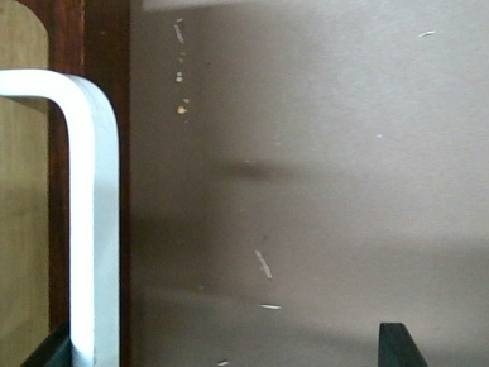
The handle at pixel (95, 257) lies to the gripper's left.
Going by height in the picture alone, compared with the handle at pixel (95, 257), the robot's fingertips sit lower.
